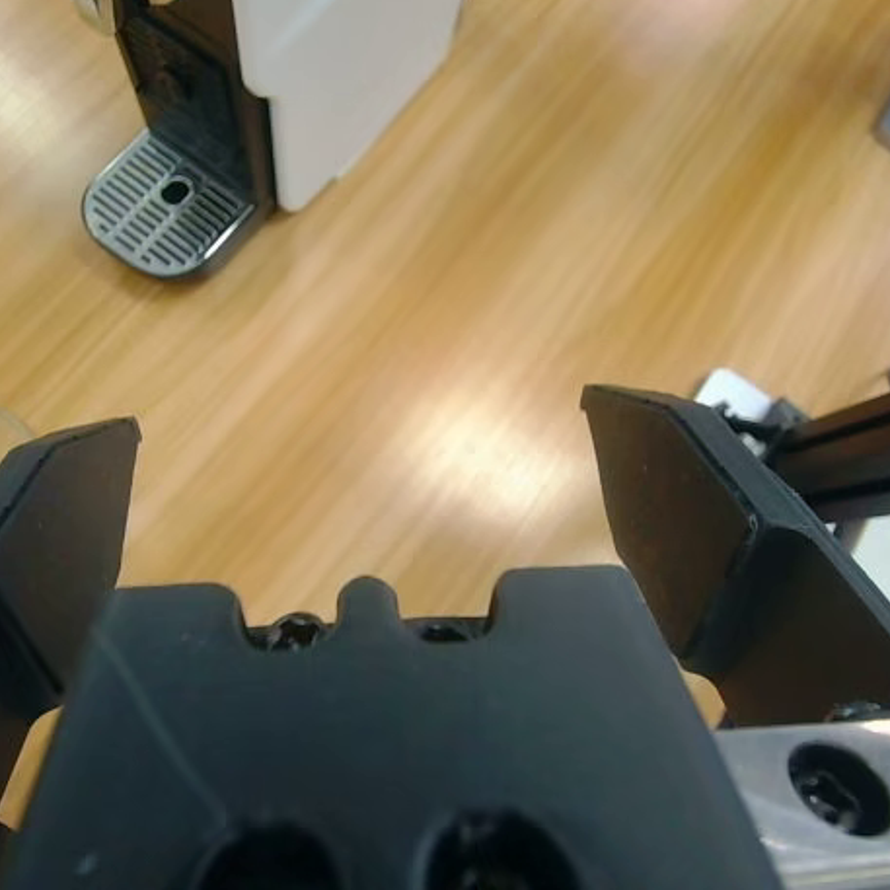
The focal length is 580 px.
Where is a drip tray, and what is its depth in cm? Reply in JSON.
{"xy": [158, 209], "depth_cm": 33.1}
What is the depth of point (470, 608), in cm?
32.6
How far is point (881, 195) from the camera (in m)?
0.412
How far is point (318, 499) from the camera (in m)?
0.330
